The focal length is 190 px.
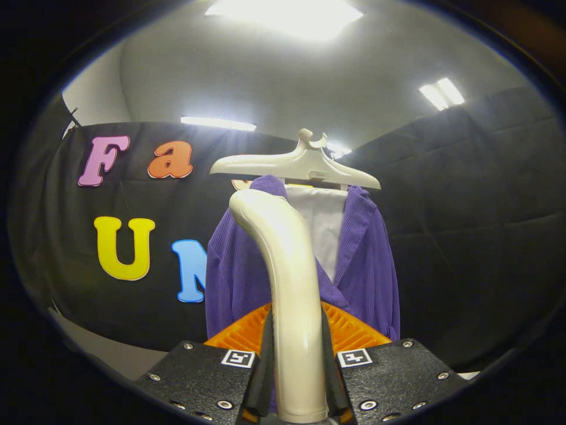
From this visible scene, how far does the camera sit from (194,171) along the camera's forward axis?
82.6cm

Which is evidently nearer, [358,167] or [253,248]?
[253,248]

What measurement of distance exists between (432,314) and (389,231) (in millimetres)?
484

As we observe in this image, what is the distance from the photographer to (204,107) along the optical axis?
1973 mm

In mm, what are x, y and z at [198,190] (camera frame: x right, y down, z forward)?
(-384, -114, 814)

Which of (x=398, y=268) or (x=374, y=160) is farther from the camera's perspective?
(x=374, y=160)

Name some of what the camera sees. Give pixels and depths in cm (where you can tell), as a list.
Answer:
- purple jacket (368, 266): 31.2 cm
- white shirt (324, 225): 33.0 cm
- pale hanger (296, 165)
- cream steamer (291, 295)

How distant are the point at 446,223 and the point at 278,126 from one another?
2.67 meters

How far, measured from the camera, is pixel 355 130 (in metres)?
2.65

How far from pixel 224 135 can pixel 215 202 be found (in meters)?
0.45

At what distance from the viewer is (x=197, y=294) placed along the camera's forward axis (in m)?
0.69

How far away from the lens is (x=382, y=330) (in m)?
0.28

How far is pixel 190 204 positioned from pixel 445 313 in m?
1.18

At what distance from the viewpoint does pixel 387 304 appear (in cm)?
31.1

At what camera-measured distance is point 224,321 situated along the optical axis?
0.22 metres

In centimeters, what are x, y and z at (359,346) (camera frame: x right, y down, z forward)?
(3.5, 7.3, 6.5)

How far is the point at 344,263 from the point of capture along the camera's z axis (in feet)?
0.97

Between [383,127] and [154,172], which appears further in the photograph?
[383,127]
